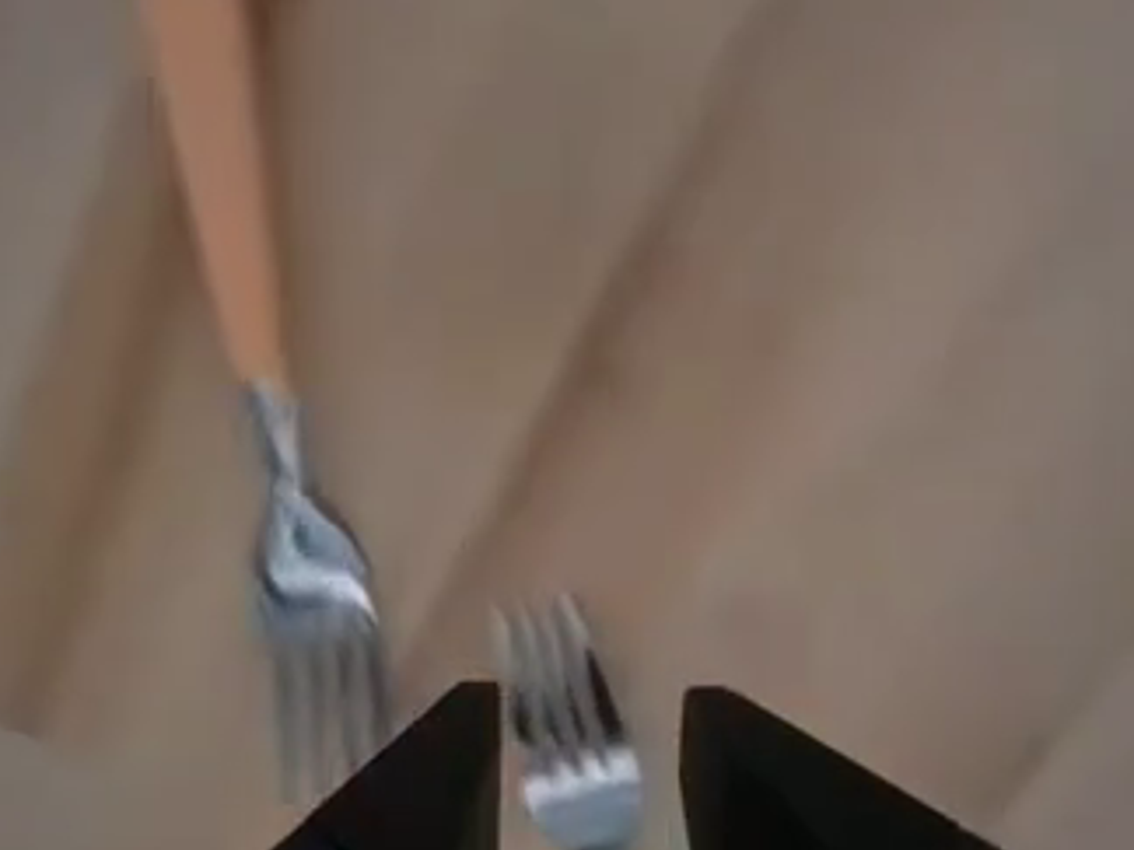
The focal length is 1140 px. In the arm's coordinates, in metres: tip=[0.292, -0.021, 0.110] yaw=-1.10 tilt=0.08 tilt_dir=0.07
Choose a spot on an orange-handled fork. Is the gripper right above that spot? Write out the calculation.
Orange-handled fork: pixel (239, 260)
Going straight down, the gripper lands at: (540, 478)
Gap right in the image ~ -0.055 m
Gap up in the image ~ 0.042 m
Image right, in the arm's axes = (cos(yaw), sin(yaw)) = (cos(-1.10), sin(-1.10)) = (0.454, -0.891)
Image up, in the arm's axes = (-sin(yaw), cos(yaw)) = (0.891, 0.454)
Move = gap right * image right + gap up * image up = -0.055 * (0.454, -0.891) + 0.042 * (0.891, 0.454) = (0.012, 0.068) m
Target = tip + move = (0.292, -0.021) + (0.012, 0.068) = (0.304, 0.047) m
Length of the move = sqrt(0.012**2 + 0.068**2) = 0.069 m
Lined up (within 0.02 m)? 0.069 >= 0.02, so no
